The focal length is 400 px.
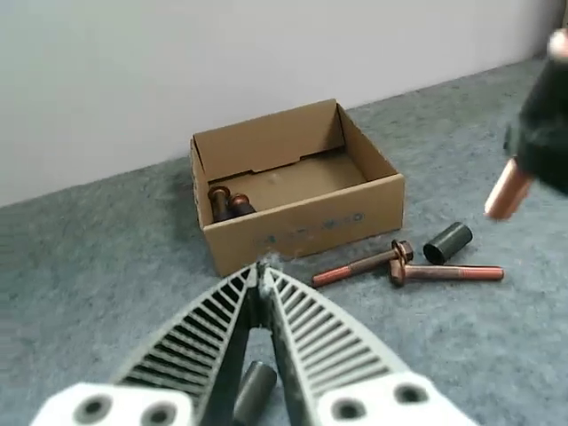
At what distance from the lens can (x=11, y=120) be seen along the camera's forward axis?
0.402 m

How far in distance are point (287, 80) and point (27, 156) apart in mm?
294

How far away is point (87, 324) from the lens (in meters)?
0.294

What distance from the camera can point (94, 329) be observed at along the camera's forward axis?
28.9cm

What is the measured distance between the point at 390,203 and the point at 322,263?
2.70 inches

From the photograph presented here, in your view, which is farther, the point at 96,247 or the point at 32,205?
the point at 32,205

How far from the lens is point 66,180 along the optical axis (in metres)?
0.451

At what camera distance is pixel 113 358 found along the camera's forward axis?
26.8cm

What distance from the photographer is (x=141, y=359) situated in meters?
0.087

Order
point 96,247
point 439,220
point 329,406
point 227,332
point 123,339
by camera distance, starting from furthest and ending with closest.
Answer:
point 96,247
point 439,220
point 123,339
point 227,332
point 329,406

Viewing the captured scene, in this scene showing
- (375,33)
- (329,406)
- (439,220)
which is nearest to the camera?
(329,406)

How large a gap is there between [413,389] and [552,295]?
23.4 cm

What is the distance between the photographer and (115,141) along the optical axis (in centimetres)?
44.5

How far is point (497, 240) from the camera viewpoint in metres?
0.301

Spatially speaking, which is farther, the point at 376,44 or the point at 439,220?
the point at 376,44

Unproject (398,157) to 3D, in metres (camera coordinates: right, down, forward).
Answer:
(0.118, -0.055, 0.407)

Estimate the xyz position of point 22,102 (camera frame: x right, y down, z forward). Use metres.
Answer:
(-0.258, -0.108, 0.396)

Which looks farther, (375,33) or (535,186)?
(375,33)

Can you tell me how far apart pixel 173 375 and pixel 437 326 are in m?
0.209

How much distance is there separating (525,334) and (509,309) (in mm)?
19

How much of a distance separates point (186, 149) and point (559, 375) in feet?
1.329

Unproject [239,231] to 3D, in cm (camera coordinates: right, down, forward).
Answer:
(-3.2, 1.4, 28.7)

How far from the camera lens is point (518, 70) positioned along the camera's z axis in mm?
531
